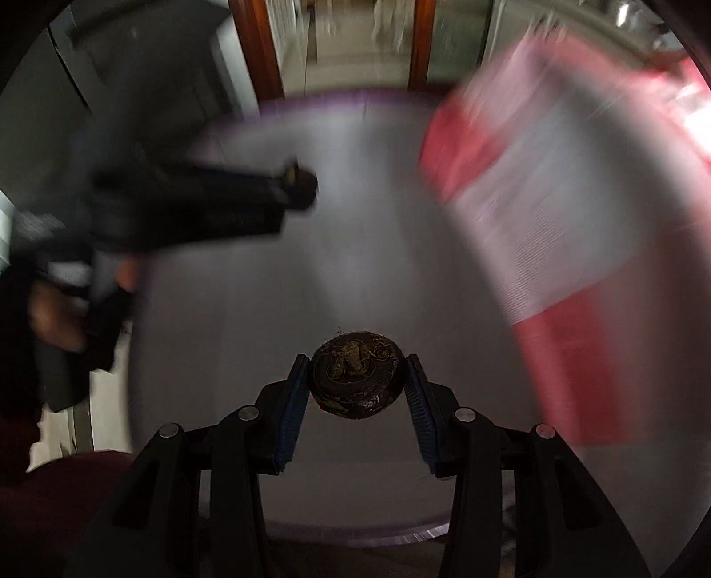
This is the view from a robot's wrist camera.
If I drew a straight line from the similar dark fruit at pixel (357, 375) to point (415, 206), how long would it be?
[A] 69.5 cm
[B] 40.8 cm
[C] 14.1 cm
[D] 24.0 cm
[D] 24.0 cm
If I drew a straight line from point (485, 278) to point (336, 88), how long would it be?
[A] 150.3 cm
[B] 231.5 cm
[A] 150.3 cm
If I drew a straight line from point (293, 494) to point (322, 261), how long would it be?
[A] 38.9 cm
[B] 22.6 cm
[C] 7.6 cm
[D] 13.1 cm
[B] 22.6 cm
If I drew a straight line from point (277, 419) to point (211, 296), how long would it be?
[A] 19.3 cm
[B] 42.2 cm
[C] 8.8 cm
[A] 19.3 cm
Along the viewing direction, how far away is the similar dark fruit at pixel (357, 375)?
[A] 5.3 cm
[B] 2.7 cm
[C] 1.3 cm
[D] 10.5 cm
[D] 10.5 cm
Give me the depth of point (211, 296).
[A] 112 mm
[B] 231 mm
[B] 231 mm
